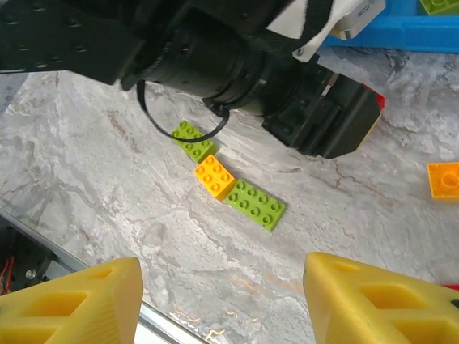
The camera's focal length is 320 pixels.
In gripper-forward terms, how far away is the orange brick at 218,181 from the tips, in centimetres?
Something like 24.4 cm.
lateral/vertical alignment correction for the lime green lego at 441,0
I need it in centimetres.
Shift it 24.4 cm to the right and 7.4 cm up.
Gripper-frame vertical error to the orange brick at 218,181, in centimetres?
The up/down offset of the orange brick at 218,181 from the tool axis, in the gripper's own frame, is 11.6 cm down.
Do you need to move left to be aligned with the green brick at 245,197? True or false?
False
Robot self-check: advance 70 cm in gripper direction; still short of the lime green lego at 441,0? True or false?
False
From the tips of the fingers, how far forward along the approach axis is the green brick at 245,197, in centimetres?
Approximately 22.7 cm.
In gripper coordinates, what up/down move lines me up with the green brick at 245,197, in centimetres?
The up/down move of the end effector in its own frame that lines it up with the green brick at 245,197 is 12.6 cm down.
